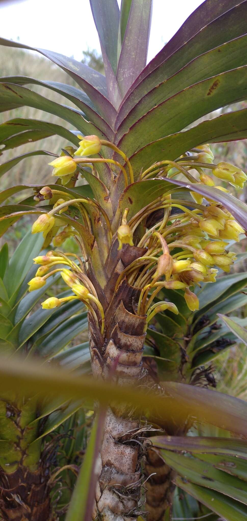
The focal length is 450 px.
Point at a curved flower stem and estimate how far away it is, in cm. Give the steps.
Position in the image: (85, 202)
Endpoints: (62, 202), (108, 219)
Size in the image = sqrt((108 - 62)**2 + (219 - 202)**2) = 49 px
Actual size ~ 2.7 cm
Depth = focal length * actual size / size in the image = 450 * 2.7 / 49 = 24.8 cm
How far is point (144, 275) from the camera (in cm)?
25.7
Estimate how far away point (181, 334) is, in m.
0.371
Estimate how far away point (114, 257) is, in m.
0.258
